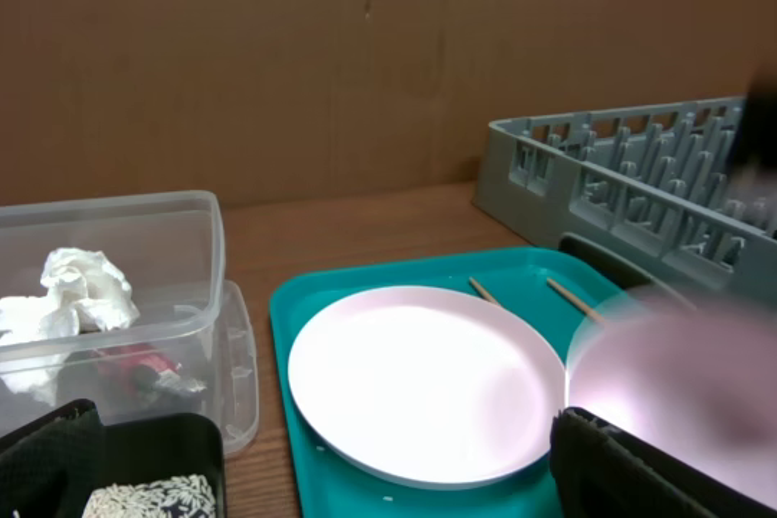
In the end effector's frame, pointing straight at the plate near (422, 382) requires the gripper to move down.
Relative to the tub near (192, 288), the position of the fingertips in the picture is lower.
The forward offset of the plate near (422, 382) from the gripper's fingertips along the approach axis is 18.8 centimeters.
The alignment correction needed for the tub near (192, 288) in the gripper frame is 12.3 centimeters to the left and 13.3 centimeters down.
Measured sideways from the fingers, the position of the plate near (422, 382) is 6.5 centimeters to the right.
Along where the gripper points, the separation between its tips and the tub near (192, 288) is 29.2 centimeters.
